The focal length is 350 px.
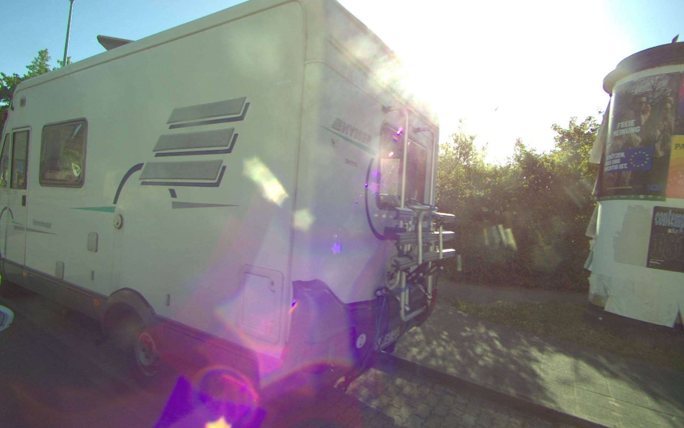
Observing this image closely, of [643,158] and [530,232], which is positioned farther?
[530,232]

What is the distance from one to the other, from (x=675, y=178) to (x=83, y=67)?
721cm

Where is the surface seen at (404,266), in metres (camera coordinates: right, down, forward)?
(0.40, 0.27, 2.31)

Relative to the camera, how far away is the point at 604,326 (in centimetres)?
531

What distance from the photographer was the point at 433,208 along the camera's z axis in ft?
9.56

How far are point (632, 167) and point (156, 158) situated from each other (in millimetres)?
6237

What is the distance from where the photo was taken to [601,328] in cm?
528

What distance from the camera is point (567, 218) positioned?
9.42 meters

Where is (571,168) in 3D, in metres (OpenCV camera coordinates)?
(6.61, -1.53, 10.20)

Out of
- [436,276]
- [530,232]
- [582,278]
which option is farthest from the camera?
[530,232]

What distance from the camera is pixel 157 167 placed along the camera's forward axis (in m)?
2.55

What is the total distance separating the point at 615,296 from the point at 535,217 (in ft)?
15.1

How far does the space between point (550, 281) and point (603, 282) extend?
350 centimetres

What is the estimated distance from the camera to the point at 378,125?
2383mm

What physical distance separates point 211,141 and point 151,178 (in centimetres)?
71

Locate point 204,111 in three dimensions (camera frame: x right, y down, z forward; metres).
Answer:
(-0.90, -0.70, 2.29)

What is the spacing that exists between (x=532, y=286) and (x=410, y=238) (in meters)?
7.40

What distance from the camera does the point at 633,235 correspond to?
5136 mm

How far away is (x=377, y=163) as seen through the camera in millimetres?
2436

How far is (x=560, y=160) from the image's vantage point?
10.4 meters

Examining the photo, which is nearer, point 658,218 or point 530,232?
point 658,218

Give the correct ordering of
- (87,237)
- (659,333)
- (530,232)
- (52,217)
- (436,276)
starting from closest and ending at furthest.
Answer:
(436,276), (87,237), (52,217), (659,333), (530,232)
